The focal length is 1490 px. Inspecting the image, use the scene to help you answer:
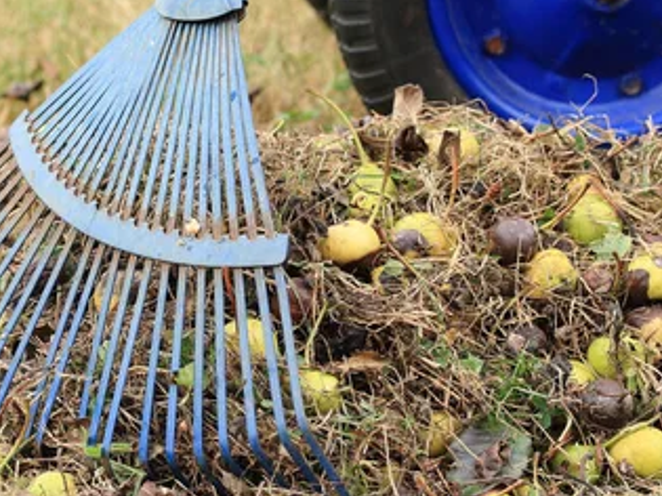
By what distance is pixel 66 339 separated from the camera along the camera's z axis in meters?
2.29

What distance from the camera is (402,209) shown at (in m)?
2.55

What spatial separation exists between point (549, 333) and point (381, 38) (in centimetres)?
85

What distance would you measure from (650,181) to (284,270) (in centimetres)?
74

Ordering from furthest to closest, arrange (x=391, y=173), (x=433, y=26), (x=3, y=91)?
1. (x=3, y=91)
2. (x=433, y=26)
3. (x=391, y=173)

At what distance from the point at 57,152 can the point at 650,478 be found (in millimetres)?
1108

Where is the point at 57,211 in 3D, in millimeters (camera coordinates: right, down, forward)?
(-448, -60, 2417)

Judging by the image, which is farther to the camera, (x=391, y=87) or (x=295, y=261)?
(x=391, y=87)

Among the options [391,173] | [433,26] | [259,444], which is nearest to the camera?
[259,444]

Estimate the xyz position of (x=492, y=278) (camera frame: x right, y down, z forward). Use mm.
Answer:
(265, 50, 2456)

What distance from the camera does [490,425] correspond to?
2.34 m

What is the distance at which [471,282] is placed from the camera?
243 centimetres

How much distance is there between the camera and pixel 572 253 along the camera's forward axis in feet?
8.24

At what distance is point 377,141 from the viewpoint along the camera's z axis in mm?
2633

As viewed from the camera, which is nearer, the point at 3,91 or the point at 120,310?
the point at 120,310

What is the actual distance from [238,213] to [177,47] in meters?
0.32

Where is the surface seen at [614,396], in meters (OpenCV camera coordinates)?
(0.44, 0.23, 2.33)

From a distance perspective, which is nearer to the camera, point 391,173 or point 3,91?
point 391,173

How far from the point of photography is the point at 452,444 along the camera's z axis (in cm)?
232

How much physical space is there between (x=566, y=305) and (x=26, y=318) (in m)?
0.90

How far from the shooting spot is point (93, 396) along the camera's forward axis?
7.87ft

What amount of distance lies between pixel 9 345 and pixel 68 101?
0.44 metres

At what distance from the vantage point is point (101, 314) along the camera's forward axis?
2271 millimetres
